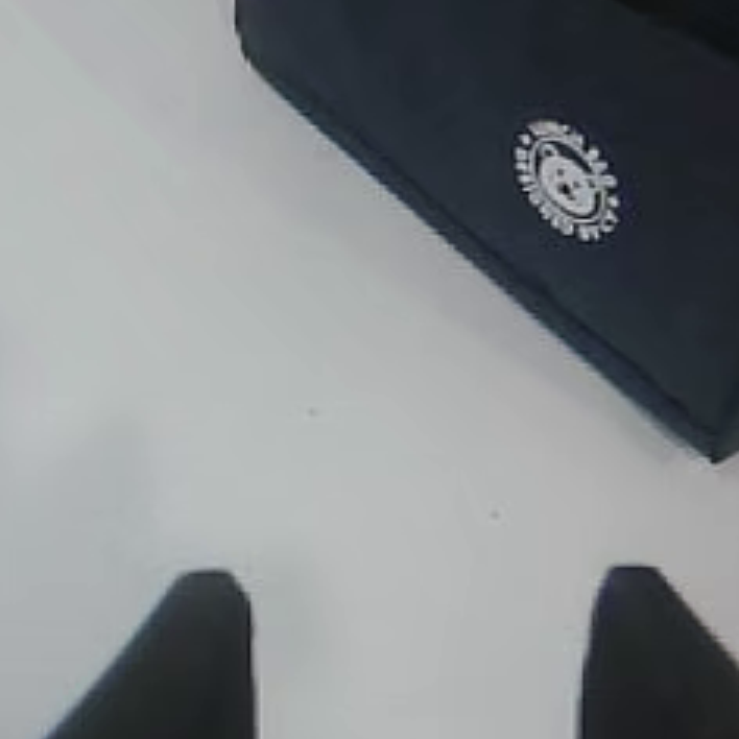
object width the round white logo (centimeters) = 3.4
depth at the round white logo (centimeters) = 38.3
